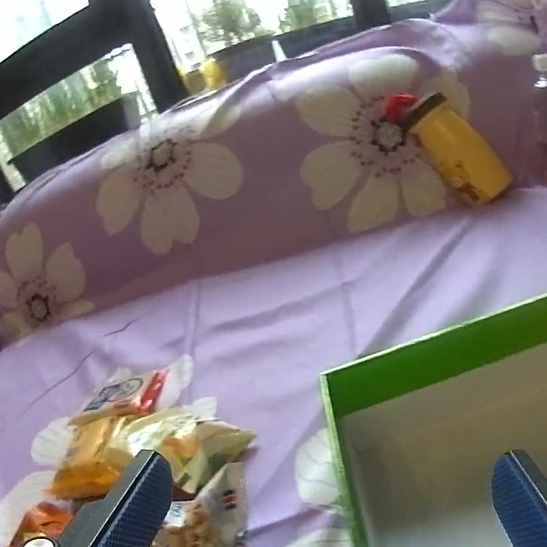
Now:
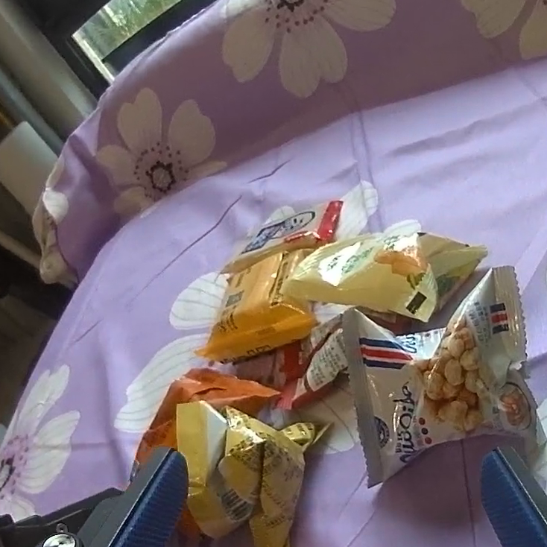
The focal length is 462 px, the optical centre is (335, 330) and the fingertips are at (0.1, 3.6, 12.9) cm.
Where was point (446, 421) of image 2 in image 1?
out of view
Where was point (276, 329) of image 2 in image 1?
[98, 483]
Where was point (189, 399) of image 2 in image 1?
[35, 529]
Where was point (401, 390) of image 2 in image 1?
[164, 542]
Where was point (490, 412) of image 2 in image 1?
out of view
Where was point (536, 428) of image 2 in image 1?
out of view
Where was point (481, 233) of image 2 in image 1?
[257, 416]
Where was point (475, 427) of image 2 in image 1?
out of view
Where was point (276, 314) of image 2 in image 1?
[99, 471]
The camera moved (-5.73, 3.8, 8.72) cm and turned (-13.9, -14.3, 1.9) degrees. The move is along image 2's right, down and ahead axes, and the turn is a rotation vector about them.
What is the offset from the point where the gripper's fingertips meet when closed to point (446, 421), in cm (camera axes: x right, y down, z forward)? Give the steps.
Same point in image 1: out of view, so can't triangulate
Depth ≈ 16.2 cm
Right of the camera ≈ 4.1 cm
Down from the camera ≈ 3.3 cm
From the fingertips = (right, down, depth) - fingertips = (4.1, 3.3, 16.2) - (0.1, 3.6, 12.9) = (4.0, -0.3, 3.3) cm
Between the fingers? no
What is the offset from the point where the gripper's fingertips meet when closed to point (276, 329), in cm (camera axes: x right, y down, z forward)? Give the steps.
Same point in image 1: (98, 483)
Lens distortion: too large to triangulate
Depth ≈ 25.4 cm
Right of the camera = (x - centre x) × depth / focal length = (276 - 335) × 25.4 / 462 = -3.2 cm
Down from the camera = (y - centre y) × depth / focal length = (329 - 330) × 25.4 / 462 = -0.1 cm
From the fingertips = (right, down, depth) - fingertips = (-3.2, -0.1, 25.4) - (0.1, 3.6, 12.9) = (-3.3, -3.7, 12.5) cm
Between the fingers? no
